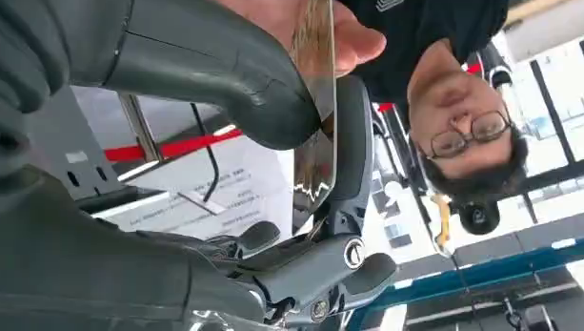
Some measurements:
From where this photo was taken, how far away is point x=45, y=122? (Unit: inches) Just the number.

46.6

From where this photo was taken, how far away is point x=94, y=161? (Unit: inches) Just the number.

49.3

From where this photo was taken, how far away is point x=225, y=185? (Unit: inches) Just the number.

233.9

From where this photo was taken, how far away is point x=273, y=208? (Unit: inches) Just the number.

228.0

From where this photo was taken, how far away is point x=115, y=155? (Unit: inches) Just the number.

58.1

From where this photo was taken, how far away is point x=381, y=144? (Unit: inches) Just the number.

77.1

